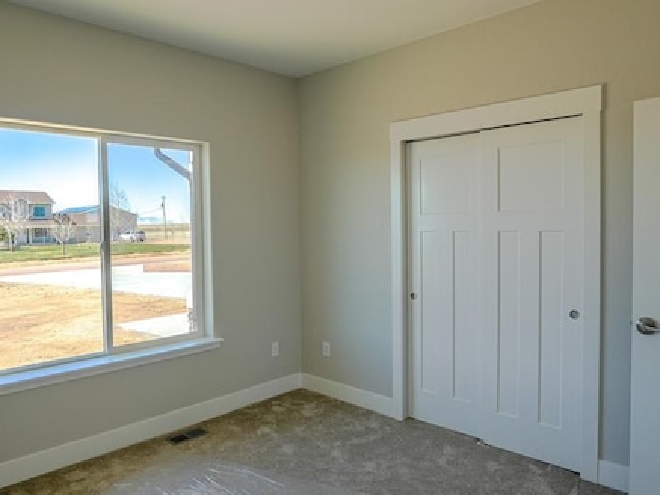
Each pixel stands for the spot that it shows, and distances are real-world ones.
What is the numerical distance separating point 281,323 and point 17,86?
261 centimetres

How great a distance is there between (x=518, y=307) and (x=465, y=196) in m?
0.81

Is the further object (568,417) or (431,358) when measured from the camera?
(431,358)

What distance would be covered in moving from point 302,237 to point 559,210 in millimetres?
2110

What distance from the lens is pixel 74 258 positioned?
118 inches

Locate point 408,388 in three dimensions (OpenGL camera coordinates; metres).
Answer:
(0.59, -1.07, -3.67)

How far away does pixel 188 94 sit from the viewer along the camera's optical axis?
3.44m

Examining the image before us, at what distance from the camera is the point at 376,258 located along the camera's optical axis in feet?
12.3

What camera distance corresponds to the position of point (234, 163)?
3761mm

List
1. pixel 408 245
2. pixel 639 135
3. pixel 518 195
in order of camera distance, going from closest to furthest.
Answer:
pixel 639 135 < pixel 518 195 < pixel 408 245

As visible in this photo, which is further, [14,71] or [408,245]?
[408,245]

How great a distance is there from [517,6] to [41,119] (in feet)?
9.61

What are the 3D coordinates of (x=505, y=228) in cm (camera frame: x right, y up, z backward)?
(111, 12, -314)

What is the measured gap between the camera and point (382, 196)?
3691 millimetres

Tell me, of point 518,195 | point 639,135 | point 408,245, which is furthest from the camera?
point 408,245

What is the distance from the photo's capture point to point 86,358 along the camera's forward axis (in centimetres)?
303

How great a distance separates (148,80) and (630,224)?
10.1 ft

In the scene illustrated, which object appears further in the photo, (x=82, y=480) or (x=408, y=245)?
(x=408, y=245)

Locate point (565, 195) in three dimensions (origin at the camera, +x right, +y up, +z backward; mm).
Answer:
(1371, 305, -2899)

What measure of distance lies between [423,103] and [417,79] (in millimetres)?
184

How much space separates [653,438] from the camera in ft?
8.22

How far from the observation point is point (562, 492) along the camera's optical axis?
266 centimetres

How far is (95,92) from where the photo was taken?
294cm
